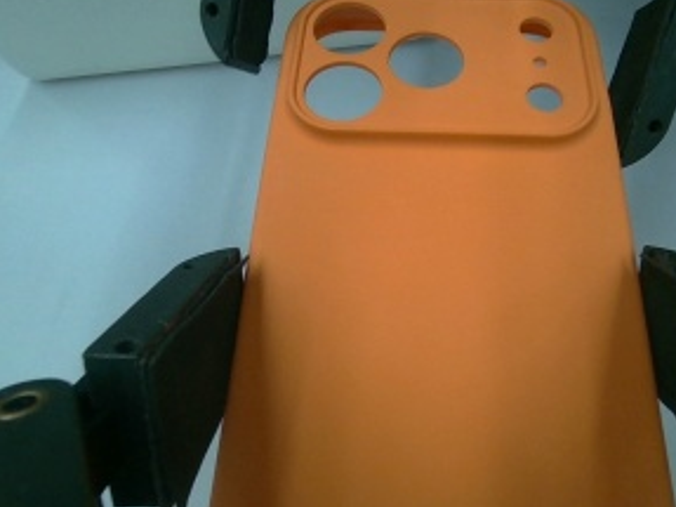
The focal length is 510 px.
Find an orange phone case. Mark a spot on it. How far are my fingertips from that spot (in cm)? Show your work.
Where the fingertips would meet: pixel (427, 281), depth ≈ 11.4 cm
Orange phone case: pixel (443, 399), depth ≈ 7.9 cm
Ahead = object depth - fingertip depth = 7.9 - 11.4 = -3.5 cm
Right of the fingertips ≈ 0.0 cm
Down from the fingertips ≈ 1.6 cm
Distance = √(ahead² + right² + down²) = √((-3.5)² + 0.0² + 1.6²) = 3.8 cm
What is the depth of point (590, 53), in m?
0.104
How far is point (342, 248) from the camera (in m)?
0.090
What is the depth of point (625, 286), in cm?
8.6
